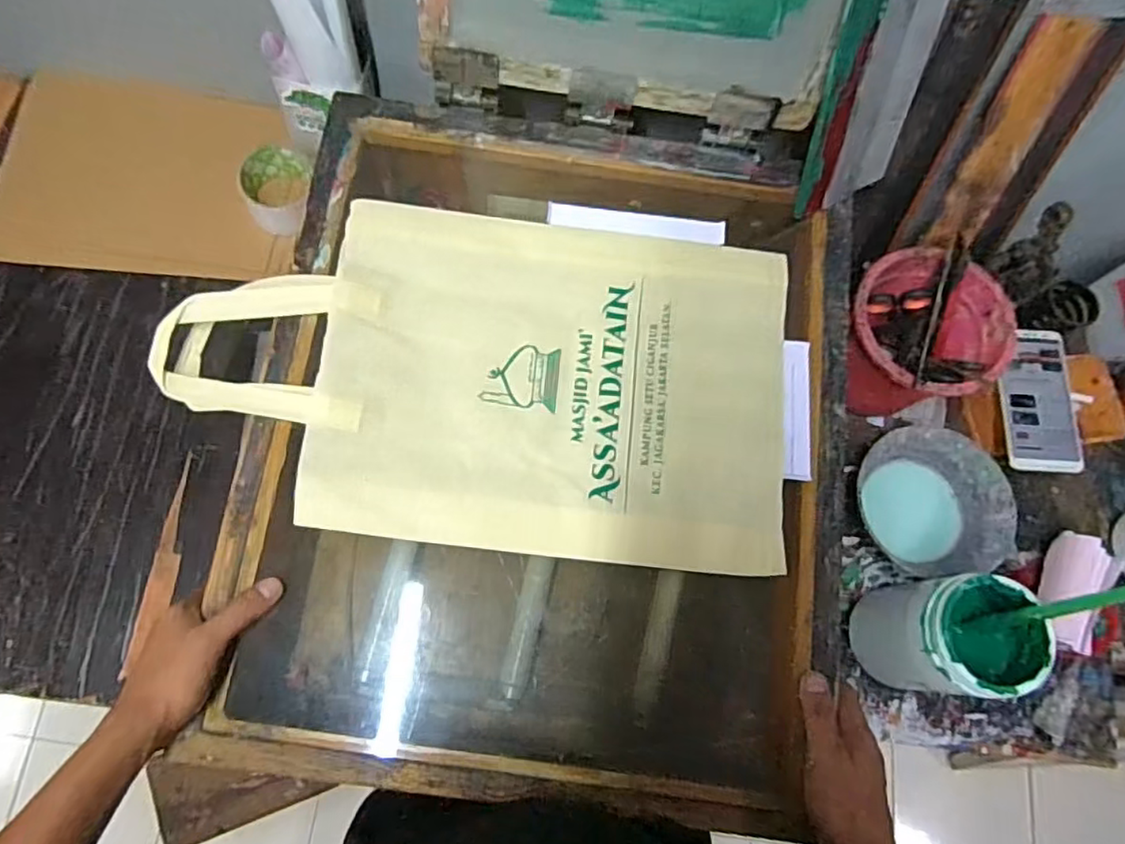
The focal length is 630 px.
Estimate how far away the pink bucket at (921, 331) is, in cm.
64.8
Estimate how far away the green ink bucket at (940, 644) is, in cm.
57.9
